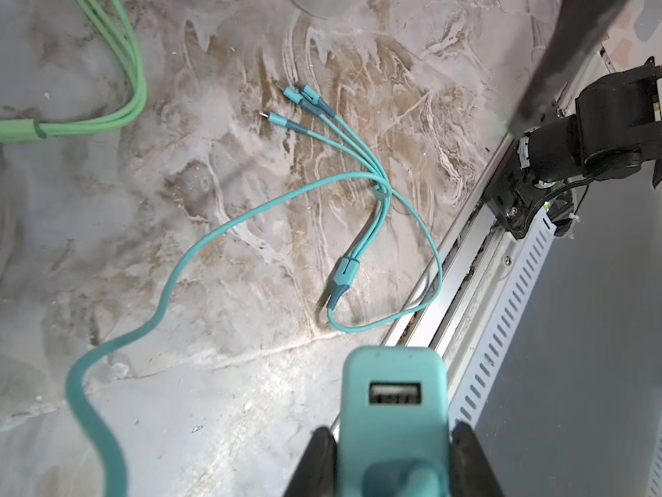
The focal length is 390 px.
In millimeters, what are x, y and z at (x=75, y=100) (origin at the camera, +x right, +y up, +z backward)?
(-146, 82, -253)

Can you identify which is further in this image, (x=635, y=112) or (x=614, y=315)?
(x=614, y=315)

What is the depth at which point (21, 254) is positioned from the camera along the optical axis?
0.777 feet

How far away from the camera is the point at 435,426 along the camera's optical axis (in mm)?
88

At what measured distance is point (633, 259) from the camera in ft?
1.767

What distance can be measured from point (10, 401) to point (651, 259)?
2.506 ft

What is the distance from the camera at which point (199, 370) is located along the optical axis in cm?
26.8

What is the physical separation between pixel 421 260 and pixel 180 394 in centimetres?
21.0

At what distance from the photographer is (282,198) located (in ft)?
0.980

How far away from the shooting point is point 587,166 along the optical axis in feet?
1.160

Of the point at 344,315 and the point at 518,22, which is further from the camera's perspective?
the point at 518,22

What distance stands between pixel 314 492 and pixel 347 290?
0.799ft

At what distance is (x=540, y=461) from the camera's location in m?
0.399

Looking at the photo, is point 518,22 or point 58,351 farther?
point 518,22

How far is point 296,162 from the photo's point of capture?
0.309 metres

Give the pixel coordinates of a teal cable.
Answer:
[196, 248]

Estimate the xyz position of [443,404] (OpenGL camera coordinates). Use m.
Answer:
(0.027, -0.034, -0.091)

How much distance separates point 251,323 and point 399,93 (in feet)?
0.766
